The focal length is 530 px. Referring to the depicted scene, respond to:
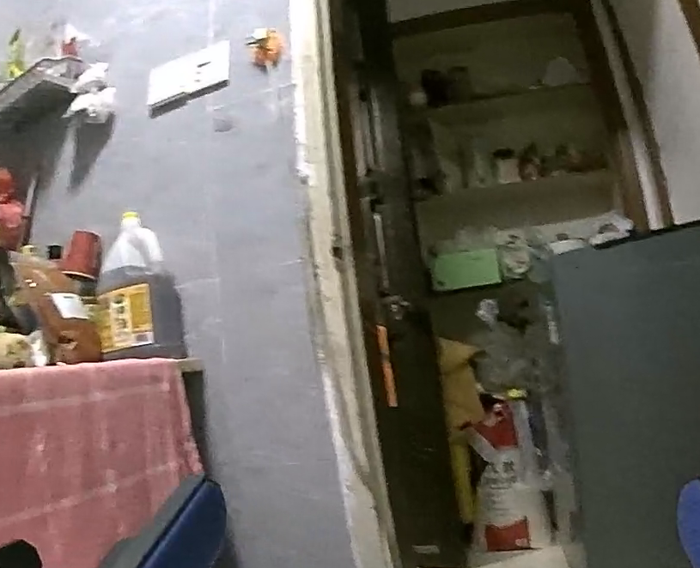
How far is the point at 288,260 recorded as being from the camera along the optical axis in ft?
2.597

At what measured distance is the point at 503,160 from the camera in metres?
1.971

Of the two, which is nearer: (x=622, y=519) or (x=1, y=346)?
(x=1, y=346)

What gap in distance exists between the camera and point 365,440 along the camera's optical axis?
0.764m

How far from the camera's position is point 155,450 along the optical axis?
64.8 centimetres

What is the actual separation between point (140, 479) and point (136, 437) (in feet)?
0.176

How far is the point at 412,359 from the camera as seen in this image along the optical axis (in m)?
1.517

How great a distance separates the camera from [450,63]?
2.079 metres

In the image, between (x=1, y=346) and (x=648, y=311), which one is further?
(x=648, y=311)

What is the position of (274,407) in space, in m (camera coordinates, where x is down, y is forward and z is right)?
(0.184, 0.777, -0.117)

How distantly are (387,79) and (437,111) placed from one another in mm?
447

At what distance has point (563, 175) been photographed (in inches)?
73.71

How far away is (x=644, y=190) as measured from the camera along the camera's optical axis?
169.4 centimetres

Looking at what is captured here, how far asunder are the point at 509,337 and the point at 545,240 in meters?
0.482

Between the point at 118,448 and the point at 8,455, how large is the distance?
173mm

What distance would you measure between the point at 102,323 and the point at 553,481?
1.281 m

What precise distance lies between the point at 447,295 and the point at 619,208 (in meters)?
0.758

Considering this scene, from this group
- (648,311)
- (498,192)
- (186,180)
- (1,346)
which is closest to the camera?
(1,346)

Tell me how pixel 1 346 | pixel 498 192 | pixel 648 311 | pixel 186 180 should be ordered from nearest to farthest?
pixel 1 346
pixel 186 180
pixel 648 311
pixel 498 192

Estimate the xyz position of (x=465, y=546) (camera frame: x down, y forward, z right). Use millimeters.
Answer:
(807, 1446, 335)

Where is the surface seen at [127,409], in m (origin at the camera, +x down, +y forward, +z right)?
(0.151, 0.619, -0.289)

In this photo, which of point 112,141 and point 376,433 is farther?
point 112,141

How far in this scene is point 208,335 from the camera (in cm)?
81.7
